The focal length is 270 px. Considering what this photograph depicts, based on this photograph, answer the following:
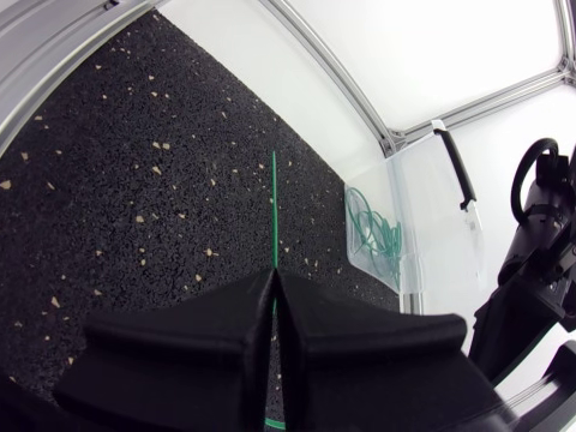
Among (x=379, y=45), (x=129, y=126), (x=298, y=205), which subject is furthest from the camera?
(x=379, y=45)

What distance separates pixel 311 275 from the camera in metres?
0.28

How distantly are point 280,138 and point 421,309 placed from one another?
49.7 cm

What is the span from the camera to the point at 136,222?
152mm

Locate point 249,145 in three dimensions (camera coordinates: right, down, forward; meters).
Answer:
(-0.039, -0.070, 0.263)

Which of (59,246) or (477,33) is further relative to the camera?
(477,33)

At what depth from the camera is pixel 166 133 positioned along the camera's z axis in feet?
0.61

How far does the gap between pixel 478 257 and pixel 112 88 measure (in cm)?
40.3

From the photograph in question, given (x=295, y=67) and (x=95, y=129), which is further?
(x=295, y=67)

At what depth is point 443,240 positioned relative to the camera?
0.27 meters

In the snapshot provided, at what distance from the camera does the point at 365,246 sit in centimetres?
36.7

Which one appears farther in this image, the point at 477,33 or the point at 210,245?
the point at 477,33

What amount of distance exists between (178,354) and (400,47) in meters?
0.75

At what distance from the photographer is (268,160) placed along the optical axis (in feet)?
0.92

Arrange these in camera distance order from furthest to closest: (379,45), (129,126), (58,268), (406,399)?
(379,45)
(129,126)
(58,268)
(406,399)

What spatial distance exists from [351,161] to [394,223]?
214 millimetres

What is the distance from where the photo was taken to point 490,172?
58.0 cm

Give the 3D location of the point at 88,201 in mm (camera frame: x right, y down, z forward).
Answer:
(-117, -7, 129)

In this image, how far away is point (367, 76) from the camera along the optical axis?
646 mm

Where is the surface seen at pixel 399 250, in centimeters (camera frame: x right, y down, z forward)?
(14.5, 4.6, 33.6)

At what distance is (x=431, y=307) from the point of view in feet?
1.82

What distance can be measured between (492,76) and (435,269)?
0.64 metres

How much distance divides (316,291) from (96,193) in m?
0.14
